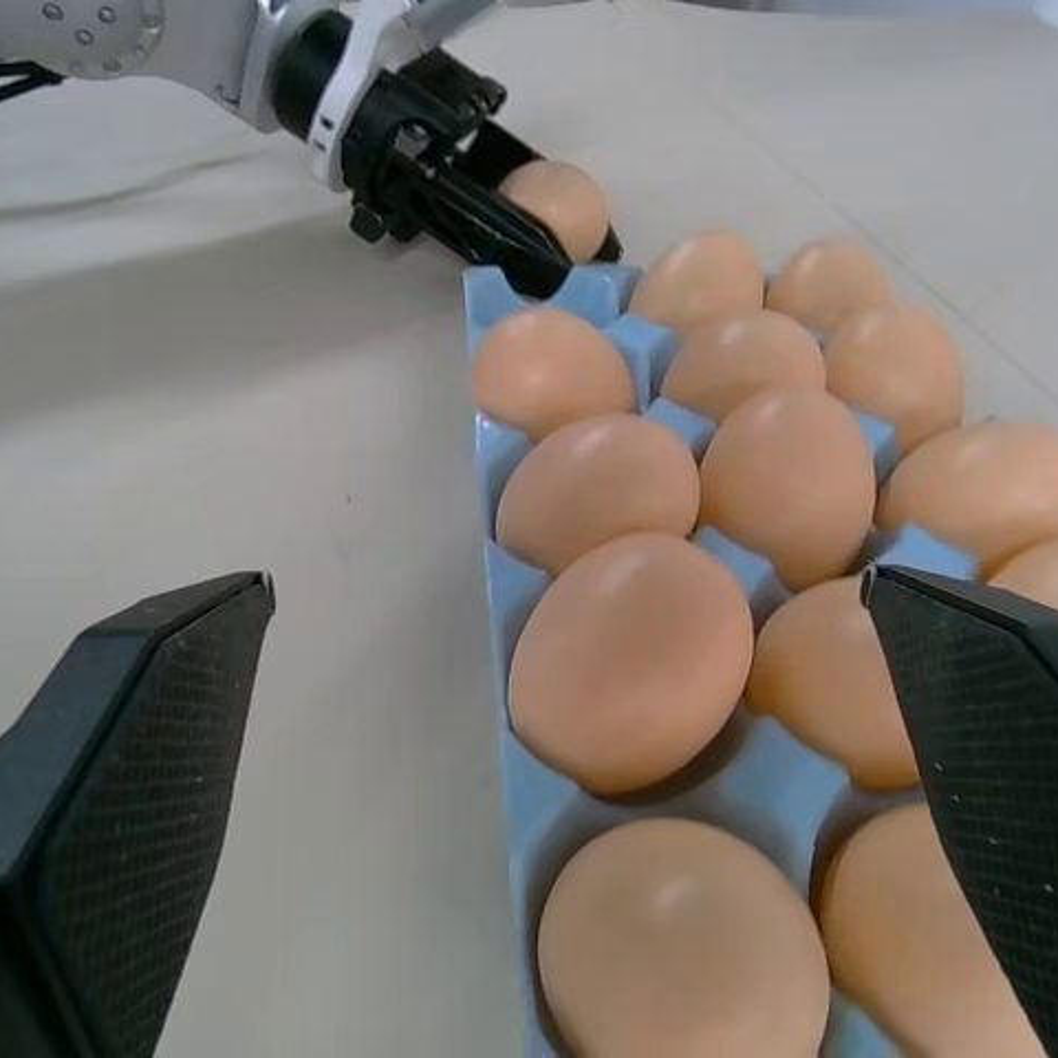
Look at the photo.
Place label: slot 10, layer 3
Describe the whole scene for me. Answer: A blue tray full of brown eggs sits on a pale, off-white surface, seen from between two dark gripper fingers. In the background, another robot arm with a black gripper is holding an egg just beyond the far corner of the tray.
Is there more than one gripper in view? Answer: Yes, there are two.
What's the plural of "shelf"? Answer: Shelves
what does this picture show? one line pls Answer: It shows a light-colored robot arm with a black gripper holding an egg near a blue tray of brown eggs, with two dark gripper fingers in the foreground.
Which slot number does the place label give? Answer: The label gives slot 10.
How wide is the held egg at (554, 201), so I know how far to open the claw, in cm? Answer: 3.8 cm
